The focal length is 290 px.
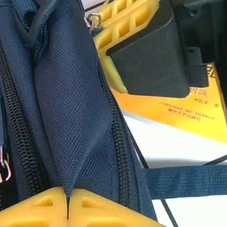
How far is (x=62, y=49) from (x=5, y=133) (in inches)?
1.63

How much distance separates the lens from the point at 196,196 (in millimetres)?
258

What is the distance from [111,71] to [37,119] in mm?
65

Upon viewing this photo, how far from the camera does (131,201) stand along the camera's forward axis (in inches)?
3.96

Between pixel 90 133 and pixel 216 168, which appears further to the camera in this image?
pixel 216 168

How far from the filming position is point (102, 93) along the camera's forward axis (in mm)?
109

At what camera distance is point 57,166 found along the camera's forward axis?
0.091 metres

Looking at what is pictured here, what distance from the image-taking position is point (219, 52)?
15.0cm

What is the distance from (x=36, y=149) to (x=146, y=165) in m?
0.179

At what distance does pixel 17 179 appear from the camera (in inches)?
4.05

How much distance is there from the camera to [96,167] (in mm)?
100

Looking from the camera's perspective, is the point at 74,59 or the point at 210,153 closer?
the point at 74,59

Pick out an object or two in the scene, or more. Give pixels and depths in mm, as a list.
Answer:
- yellow book (182, 114): 265 mm

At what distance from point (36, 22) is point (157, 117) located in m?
0.174

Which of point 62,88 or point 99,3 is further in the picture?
point 99,3

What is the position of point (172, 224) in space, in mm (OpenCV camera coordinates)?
(47, 91, 254)

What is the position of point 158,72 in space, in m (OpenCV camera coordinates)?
(0.024, -0.022, 0.159)

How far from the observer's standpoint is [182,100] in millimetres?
269
